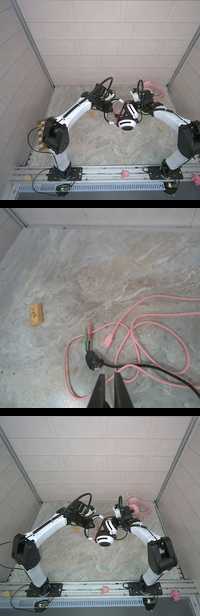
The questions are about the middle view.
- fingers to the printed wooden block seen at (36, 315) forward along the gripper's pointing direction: 22.6 centimeters.
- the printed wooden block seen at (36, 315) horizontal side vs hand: Left.
